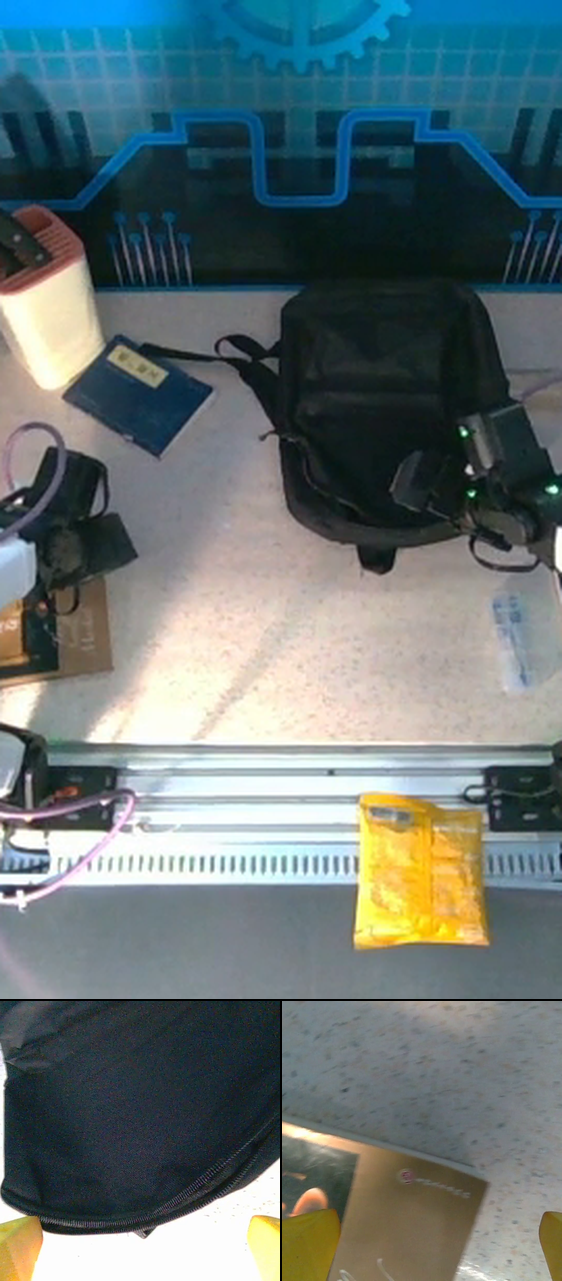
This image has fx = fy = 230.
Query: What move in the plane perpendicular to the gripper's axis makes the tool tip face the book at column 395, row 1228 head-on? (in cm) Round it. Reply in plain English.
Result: 2 cm to the left and 2 cm down should do it.
